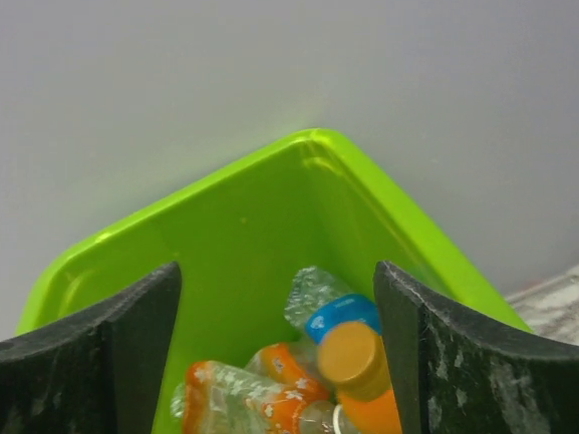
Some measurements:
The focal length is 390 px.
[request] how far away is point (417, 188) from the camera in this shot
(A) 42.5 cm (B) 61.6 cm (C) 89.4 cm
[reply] (A) 42.5 cm
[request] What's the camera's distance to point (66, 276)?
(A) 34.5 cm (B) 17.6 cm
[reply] (A) 34.5 cm
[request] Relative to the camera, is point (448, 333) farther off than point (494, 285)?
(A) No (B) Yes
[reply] (A) No
